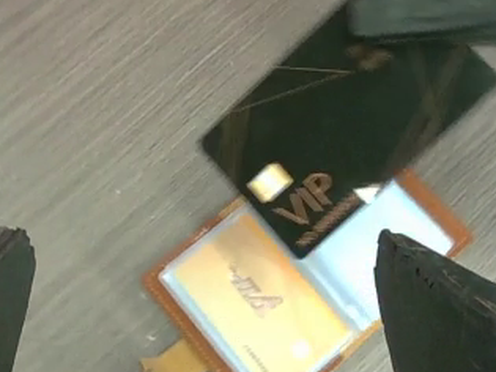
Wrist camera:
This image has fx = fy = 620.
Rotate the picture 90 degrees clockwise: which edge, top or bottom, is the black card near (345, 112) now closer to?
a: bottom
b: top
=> a
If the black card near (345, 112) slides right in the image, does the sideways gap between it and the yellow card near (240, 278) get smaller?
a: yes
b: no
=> b
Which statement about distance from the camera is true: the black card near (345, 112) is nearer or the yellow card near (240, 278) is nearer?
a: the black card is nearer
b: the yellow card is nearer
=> a
